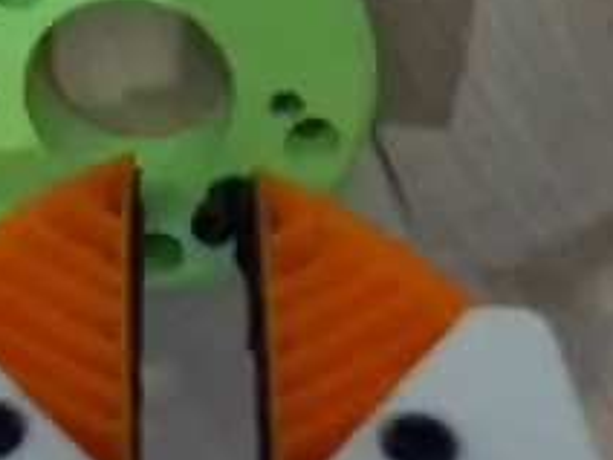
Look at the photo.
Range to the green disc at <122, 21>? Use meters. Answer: The camera is 0.187 meters from the green disc at <122, 21>.
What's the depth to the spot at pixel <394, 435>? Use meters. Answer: It's 0.145 meters away.
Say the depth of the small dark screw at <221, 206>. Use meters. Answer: I'd say 0.196 meters.
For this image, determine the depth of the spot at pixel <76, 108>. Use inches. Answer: It's 7.5 inches away.
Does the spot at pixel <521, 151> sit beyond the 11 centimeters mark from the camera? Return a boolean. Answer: True
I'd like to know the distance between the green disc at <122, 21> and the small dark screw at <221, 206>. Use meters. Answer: 0.039 meters or so.
